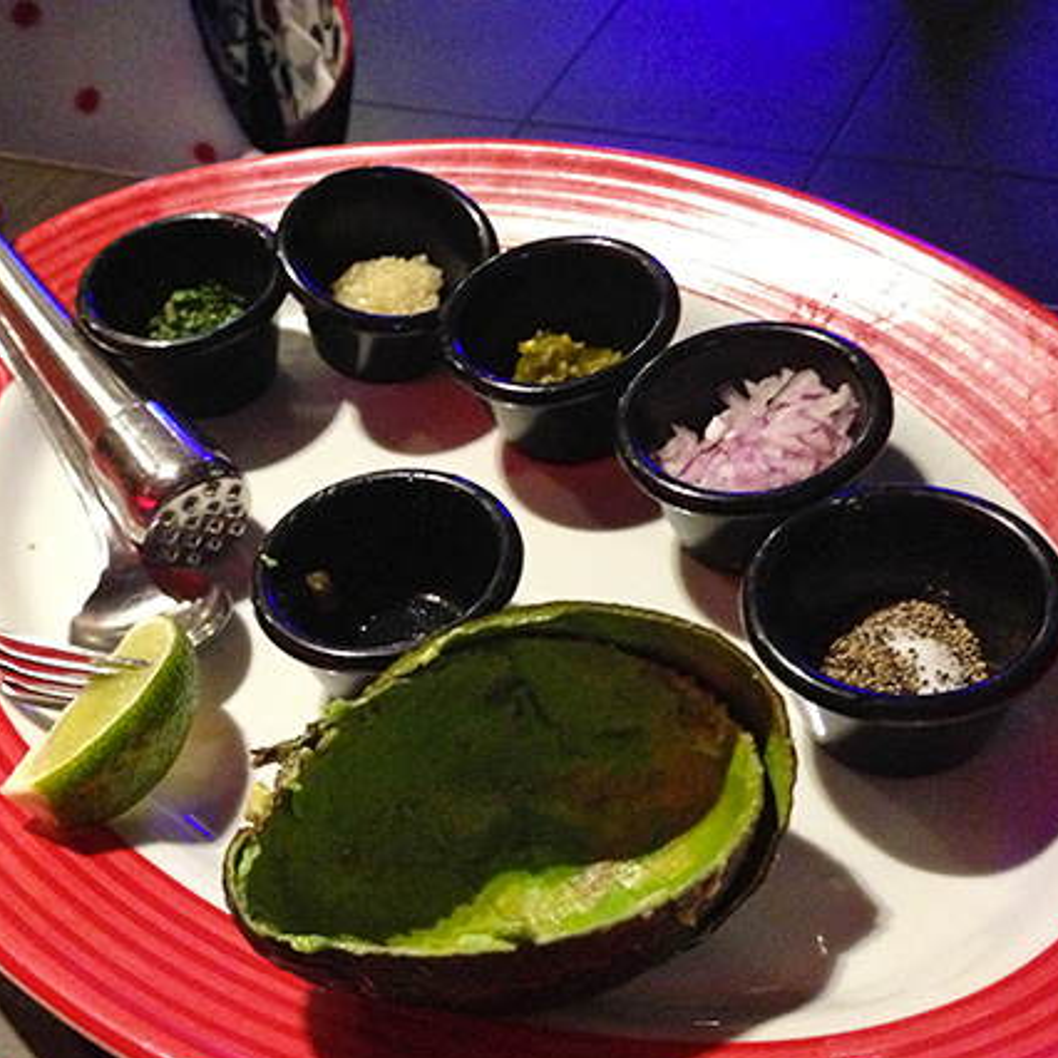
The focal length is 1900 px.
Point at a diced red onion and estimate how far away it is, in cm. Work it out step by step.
Location: (766, 435)
Opposite edges: (664, 470), (858, 403)
Size in the image = √((858 - 664)² + (470 - 403)²) = 205 px
True size ≈ 4.7 cm
Distance from the camera = focal length · true size / size in the image = 1900 · 4.7 / 205 = 43.6 cm
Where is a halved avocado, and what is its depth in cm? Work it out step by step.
Location: (517, 810)
Opposite edges: (229, 905), (786, 721)
Size in the image = √((786 - 229)² + (905 - 721)²) = 587 px
True size ≈ 11.2 cm
Distance from the camera = focal length · true size / size in the image = 1900 · 11.2 / 587 = 36.3 cm
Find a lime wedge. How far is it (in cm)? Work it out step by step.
Location: (113, 733)
Opposite edges: (40, 818), (189, 639)
Size in the image = √((189 - 40)² + (818 - 639)²) = 233 px
True size ≈ 4.9 cm
Distance from the camera = focal length · true size / size in the image = 1900 · 4.9 / 233 = 40.0 cm
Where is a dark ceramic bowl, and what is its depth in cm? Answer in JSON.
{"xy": [890, 572], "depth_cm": 41.1}
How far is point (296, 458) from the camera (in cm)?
50.1
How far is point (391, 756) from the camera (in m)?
0.368
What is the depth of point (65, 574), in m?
0.477
